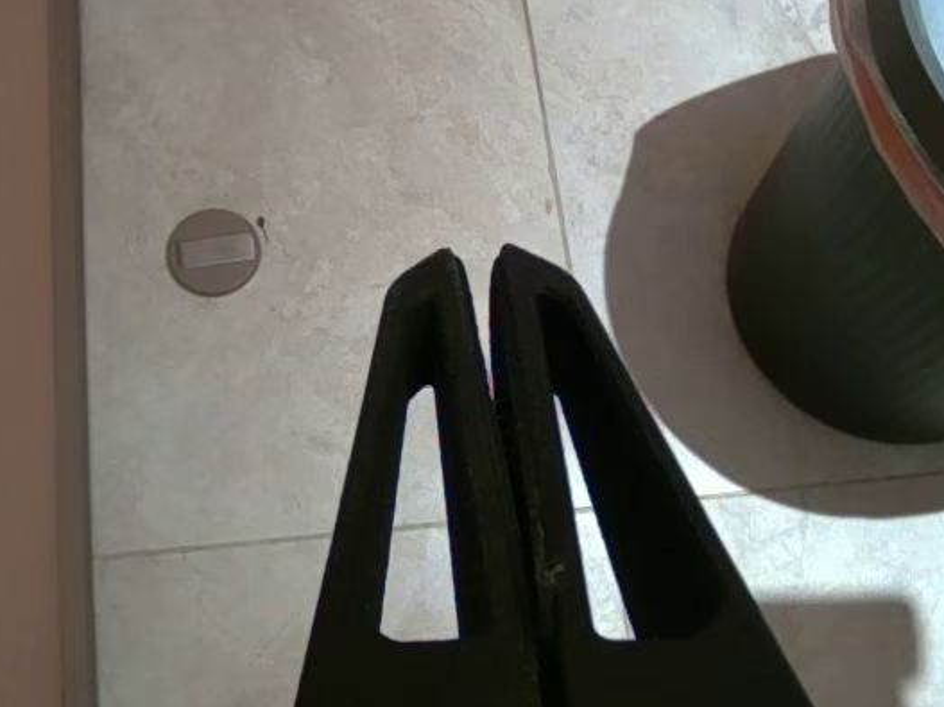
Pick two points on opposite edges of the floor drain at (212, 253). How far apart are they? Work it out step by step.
Physical size: about 5.8 cm
Edges: (167, 253), (260, 253)
Apparent size = 260 - 167 = 93 px
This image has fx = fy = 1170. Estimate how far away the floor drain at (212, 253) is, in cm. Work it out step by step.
Distance from the camera = focal length * physical size / apparent size = 1170 * 5.8 / 93 = 73.0 cm
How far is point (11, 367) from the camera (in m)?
0.551
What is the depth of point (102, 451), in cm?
67.5
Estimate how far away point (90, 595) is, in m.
0.638
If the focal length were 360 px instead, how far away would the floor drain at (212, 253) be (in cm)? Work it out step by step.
Distance from the camera = focal length * physical size / apparent size = 360 * 5.8 / 93 = 22.5 cm
